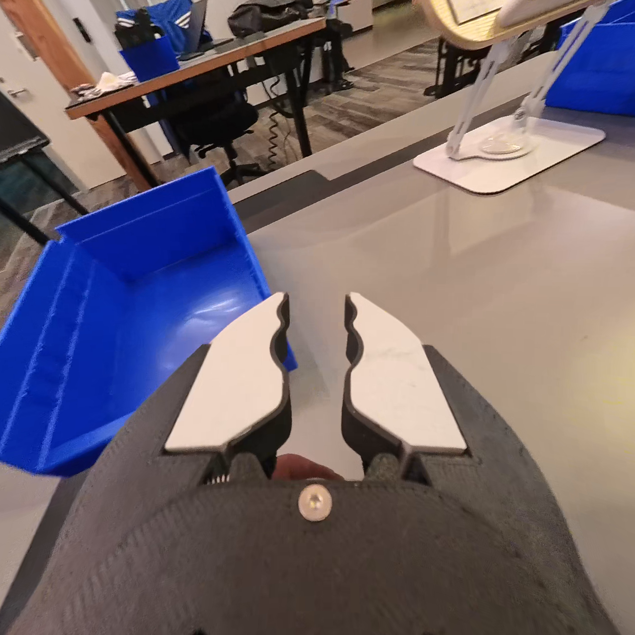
### Less than 0.17 meters from the camera: is that where the white lamp stand at (508, 151) is?
a) Yes
b) No
b

### Work out how far the grey table at (446, 309) is from the camera's viewpoint.
a) 0.264 meters
b) 1.229 meters
c) 0.570 meters
d) 0.122 meters
a

### Taking depth into account, what's the distance between the empty blue bin at (154, 292) and the grey table at (446, 309)?
a) 0.135 meters
b) 0.226 meters
c) 0.380 meters
d) 0.639 meters
c

